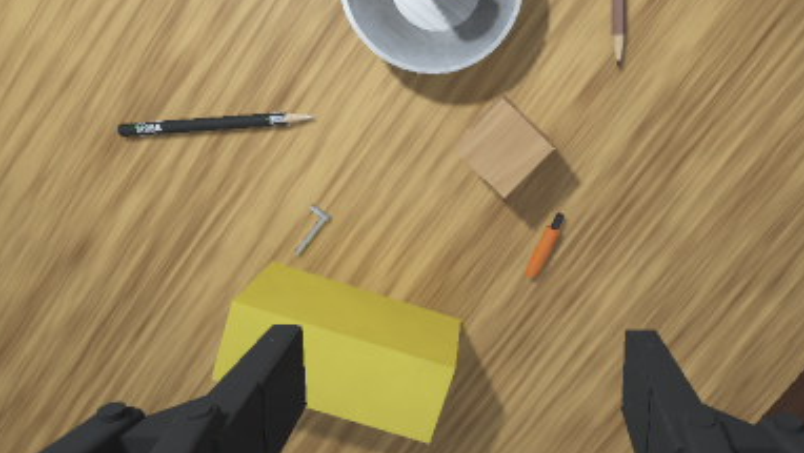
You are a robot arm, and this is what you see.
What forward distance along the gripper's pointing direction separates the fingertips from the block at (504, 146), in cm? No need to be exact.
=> 24 cm.
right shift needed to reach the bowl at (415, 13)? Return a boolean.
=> False
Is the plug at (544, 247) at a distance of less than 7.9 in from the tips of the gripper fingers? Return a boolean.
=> False
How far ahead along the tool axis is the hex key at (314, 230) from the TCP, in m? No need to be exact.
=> 0.28 m.
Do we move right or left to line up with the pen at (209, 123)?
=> Left.
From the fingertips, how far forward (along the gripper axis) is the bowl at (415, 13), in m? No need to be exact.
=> 0.28 m.
